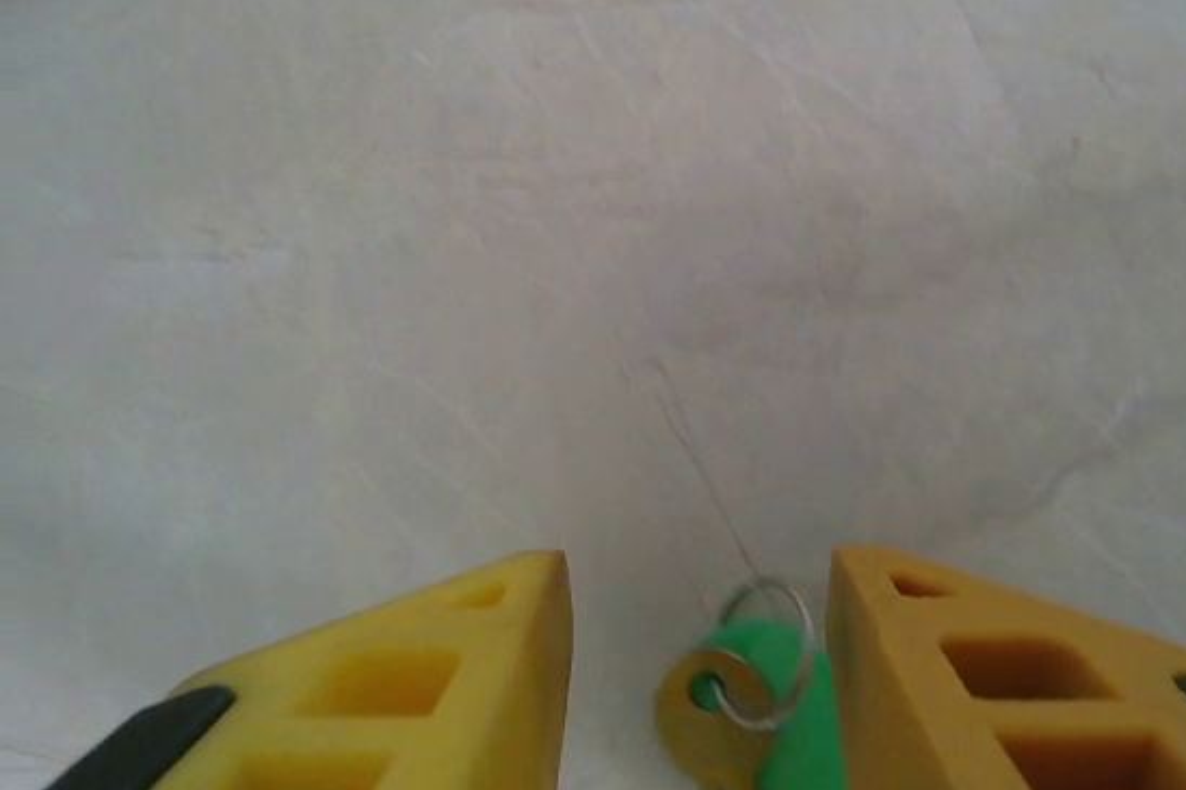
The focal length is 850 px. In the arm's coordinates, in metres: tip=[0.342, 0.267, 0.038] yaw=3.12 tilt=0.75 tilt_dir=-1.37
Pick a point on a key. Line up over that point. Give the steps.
Key: at (715, 749)
Where the gripper would land: (733, 578)
Offset right in the image: about -0.004 m
Offset up in the image: about -0.021 m
Image right, in the arm's axes = (cos(yaw), sin(yaw)) = (cos(3.12), sin(3.12)) = (-1.000, 0.022)
Image up, in the arm's axes = (-sin(yaw), cos(yaw)) = (-0.022, -1.000)
Move = offset right * image right + offset up * image up = -0.004 * (-1.000, 0.022) + (-0.021) * (-0.022, -1.000) = (0.004, 0.021) m
Target = tip + move = (0.342, 0.267) + (0.004, 0.021) = (0.346, 0.288) m
Distance to move = sqrt(0.004^2 + 0.021^2) = 0.021 m
Already lined up (within 0.02 m)? 0.021 >= 0.02, so no
